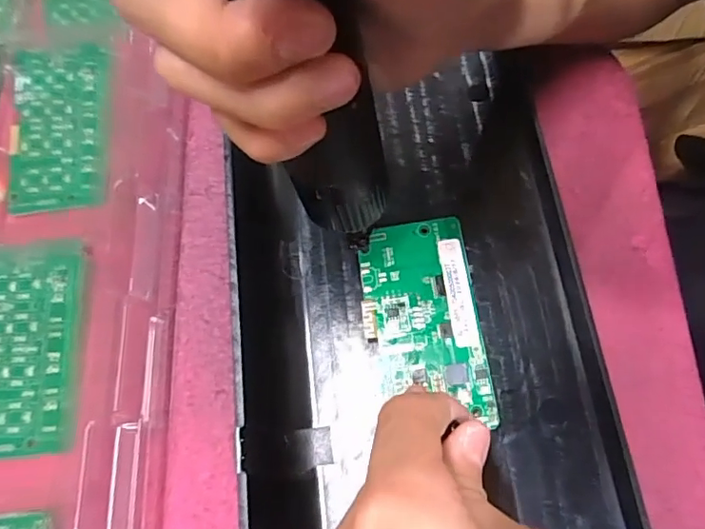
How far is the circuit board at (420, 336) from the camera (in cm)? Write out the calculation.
Endpoints: (447, 217), (491, 429)
True span ≈ 9.4 cm
Apparent span = √((491 − 447)² + (429 − 217)²) = 217 px
Focal length ≈ 540 px
Distance = focal length × true span ÷ apparent span = 540 × 9.4 ÷ 217 = 23.4 cm
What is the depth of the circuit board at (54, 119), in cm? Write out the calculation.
Endpoints: (63, 47), (57, 210)
True span ≈ 8.3 cm
Apparent span = √((63 − 57)² + (210 − 47)²) = 163 px
Distance = focal length × true span ÷ apparent span = 540 × 8.3 ÷ 163 = 27.5 cm
